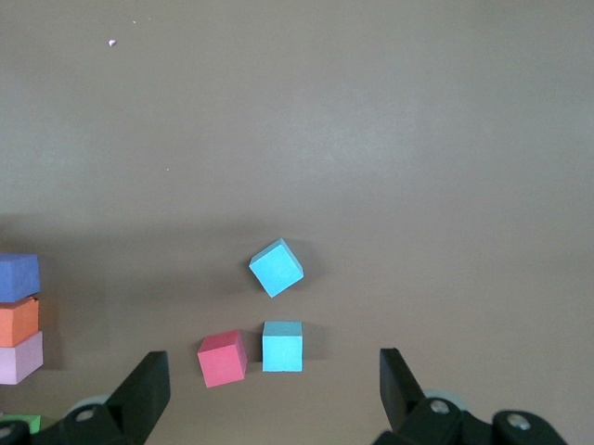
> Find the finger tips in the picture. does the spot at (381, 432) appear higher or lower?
lower
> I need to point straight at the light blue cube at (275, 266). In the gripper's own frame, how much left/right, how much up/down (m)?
0.021 m left; 0.046 m down
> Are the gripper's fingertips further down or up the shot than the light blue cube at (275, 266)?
down
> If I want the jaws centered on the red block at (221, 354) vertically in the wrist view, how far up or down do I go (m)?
0.184 m down
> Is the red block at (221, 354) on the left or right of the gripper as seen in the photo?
left
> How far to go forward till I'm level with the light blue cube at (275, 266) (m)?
0.368 m
